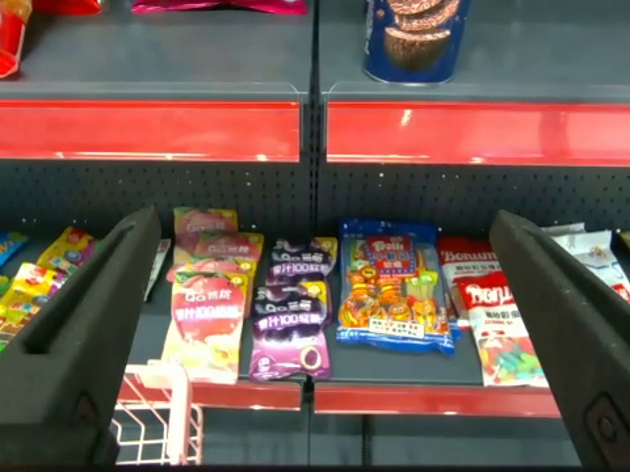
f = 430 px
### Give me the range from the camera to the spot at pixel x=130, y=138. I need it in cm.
28.6 cm.

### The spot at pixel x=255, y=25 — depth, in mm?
383 mm.

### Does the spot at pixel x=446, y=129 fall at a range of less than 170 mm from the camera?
Nope.

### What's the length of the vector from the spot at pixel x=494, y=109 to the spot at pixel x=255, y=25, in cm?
22.6 cm.

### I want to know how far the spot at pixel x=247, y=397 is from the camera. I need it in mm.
570 mm.

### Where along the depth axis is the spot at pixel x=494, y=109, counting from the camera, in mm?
276 mm.

